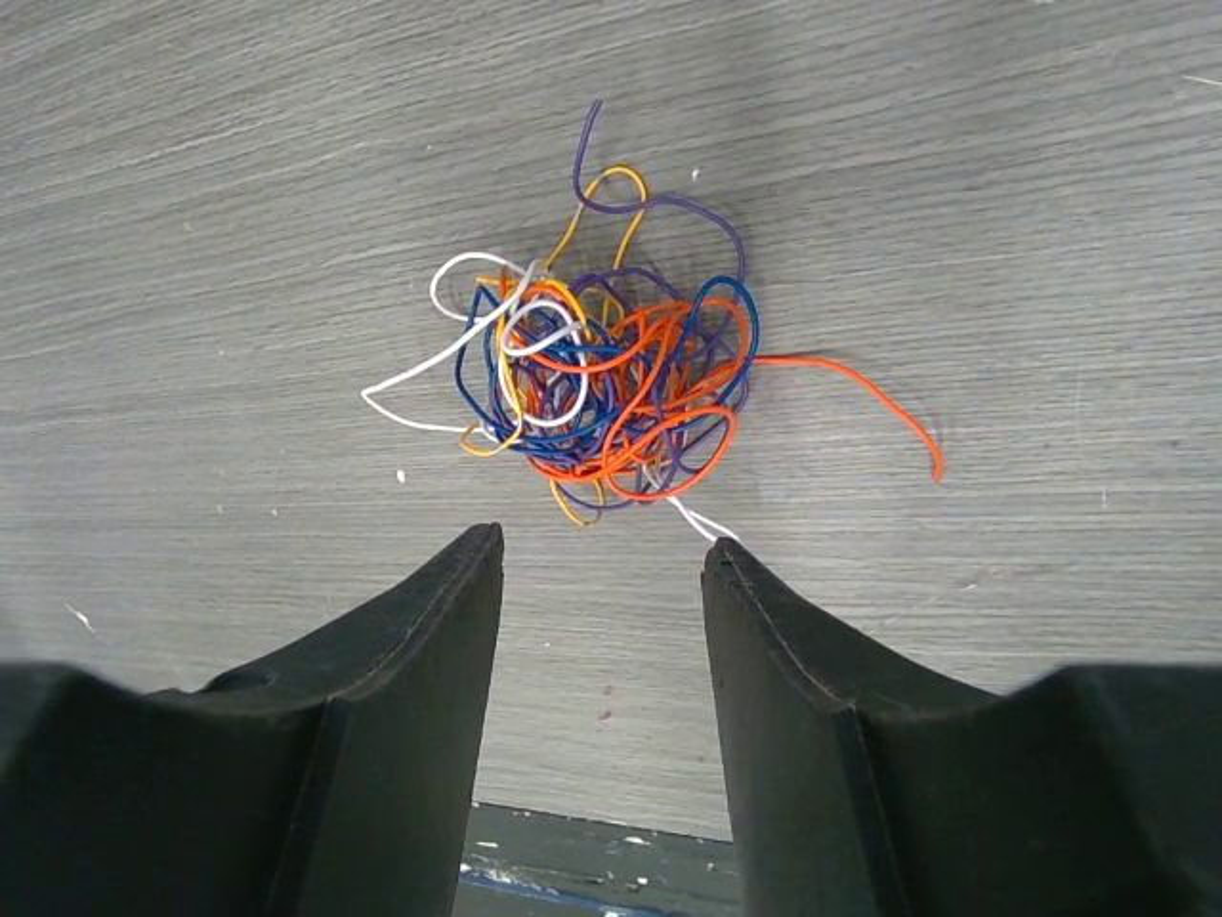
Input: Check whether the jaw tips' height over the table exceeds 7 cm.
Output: yes
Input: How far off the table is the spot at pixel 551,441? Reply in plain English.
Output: It's 4.9 cm up.
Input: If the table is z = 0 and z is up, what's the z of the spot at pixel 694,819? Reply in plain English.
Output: It's 0.0 cm up.
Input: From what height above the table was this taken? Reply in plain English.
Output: It's 23.9 cm up.
